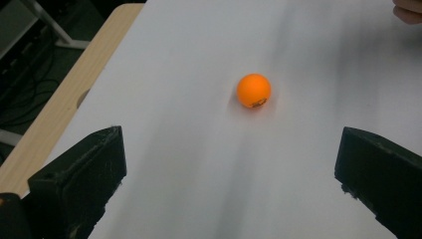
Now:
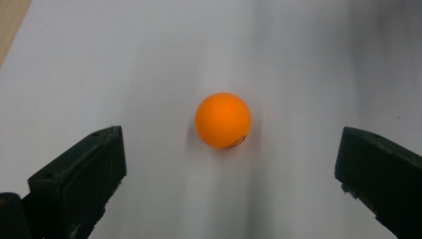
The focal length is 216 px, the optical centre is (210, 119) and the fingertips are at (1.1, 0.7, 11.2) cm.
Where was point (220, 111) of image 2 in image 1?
[252, 82]
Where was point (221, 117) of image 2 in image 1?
[251, 86]
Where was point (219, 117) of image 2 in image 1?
[250, 86]
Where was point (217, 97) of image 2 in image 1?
[251, 75]
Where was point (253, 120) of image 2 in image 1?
[272, 91]
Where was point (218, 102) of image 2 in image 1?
[251, 77]
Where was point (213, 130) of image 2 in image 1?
[245, 95]
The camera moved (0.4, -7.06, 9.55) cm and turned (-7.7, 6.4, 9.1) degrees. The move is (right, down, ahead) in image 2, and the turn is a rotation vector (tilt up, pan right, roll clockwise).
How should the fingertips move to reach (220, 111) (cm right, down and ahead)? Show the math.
In image 1: (252, 82)
Lens distortion: small
With the camera's turn undone = (252, 82) rotated by (7.7, -6.4, -9.1) degrees = (220, 48)
Parallax in y = 48 − 111 = -63 px
Pixels from centre = 48 − 119 = -71 px
Depth = (focal length × move down − pixels from centre × move ahead) / parallax = (216 × (-7.06) − (-71) × 9.55) / (-63) = (-1524.96 − (-678.05)) / (-63) = -846.91 / (-63) = 13.4 cm
Right of the camera = (x − centre x) × depth / focal length = (220 − 210) × 13.4 / 216 = 0.6 cm
Down from the camera = (y − centre y) × depth / focal length = (111 − 119) × 13.4 / 216 = -0.5 cm
From the fingertips = (right, down, depth) − fingertips = (0.6, -0.5, 13.4) − (1.1, 0.7, 11.2) = (-0.5, -1.2, 2.2) cm
Between the fingers? no
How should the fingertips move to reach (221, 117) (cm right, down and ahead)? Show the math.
In image 1: (251, 86)
Lens distortion: small
With the camera's turn undone = (251, 86) rotated by (7.7, -6.4, -9.1) degrees = (219, 52)
Parallax in y = 52 − 117 = -65 px
Pixels from centre = 52 − 119 = -67 px
Depth = (focal length × move down − pixels from centre × move ahead) / parallax = (216 × (-7.06) − (-67) × 9.55) / (-65) = (-1524.96 − (-639.85)) / (-65) = -885.11 / (-65) = 13.6 cm
Right of the camera = (x − centre x) × depth / focal length = (221 − 210) × 13.6 / 216 = 0.7 cm
Down from the camera = (y − centre y) × depth / focal length = (117 − 119) × 13.6 / 216 = -0.1 cm
From the fingertips = (right, down, depth) − fingertips = (0.7, -0.1, 13.6) − (1.1, 0.7, 11.2) = (-0.4, -0.8, 2.4) cm
Between the fingers? no
